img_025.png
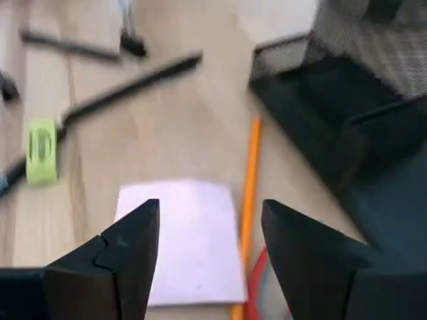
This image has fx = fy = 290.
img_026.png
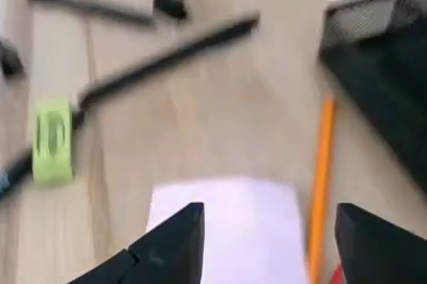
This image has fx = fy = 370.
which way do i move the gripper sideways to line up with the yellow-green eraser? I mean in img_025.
left

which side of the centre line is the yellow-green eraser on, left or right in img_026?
left

